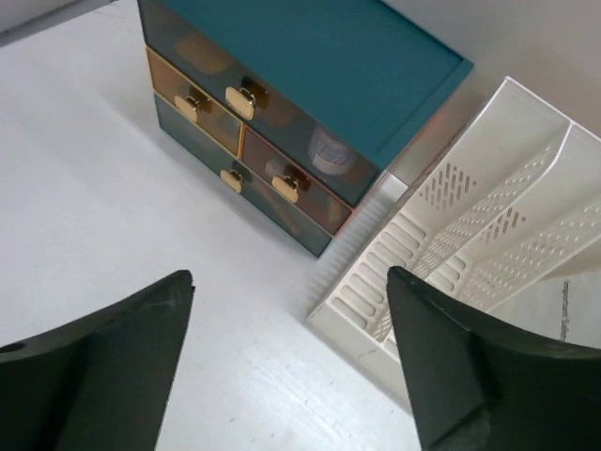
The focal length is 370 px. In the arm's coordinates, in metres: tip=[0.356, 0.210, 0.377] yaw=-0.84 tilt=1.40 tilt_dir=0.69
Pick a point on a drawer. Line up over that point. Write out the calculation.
Drawer: at (301, 227)
Spot straight below the gripper: (231, 387)
Error right in the image ≈ 0.074 m
Error up in the image ≈ 0.198 m
Image right, in the arm's axes = (cos(yaw), sin(yaw)) = (cos(-0.84), sin(-0.84)) = (0.667, -0.745)
Image up, in the arm's axes = (-sin(yaw), cos(yaw)) = (0.745, 0.667)
Move = error right · image right + error up · image up = 0.074 · (0.667, -0.745) + 0.198 · (0.745, 0.667) = (0.197, 0.077) m
Goal = tip + move = (0.356, 0.210) + (0.197, 0.077) = (0.553, 0.287) m
Length of the move = √(0.197² + 0.077²) = 0.212 m
Lined up already (within 0.02 m)? 0.212 ≥ 0.02, so no
